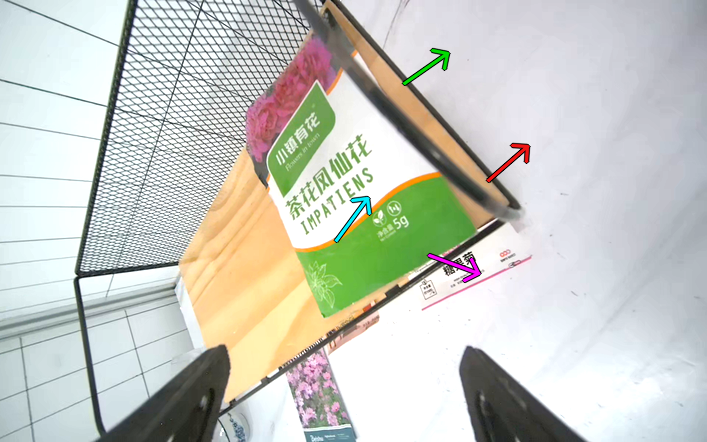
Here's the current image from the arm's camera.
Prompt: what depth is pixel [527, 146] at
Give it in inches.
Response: 9.1 inches.

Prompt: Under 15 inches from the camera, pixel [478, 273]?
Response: Yes.

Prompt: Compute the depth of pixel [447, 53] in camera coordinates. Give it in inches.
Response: 10.6 inches.

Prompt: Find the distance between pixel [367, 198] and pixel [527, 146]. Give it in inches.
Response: 7.6 inches.

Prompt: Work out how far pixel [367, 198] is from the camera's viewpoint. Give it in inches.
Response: 5.4 inches.

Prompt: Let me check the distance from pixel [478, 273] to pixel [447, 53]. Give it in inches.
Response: 8.8 inches.

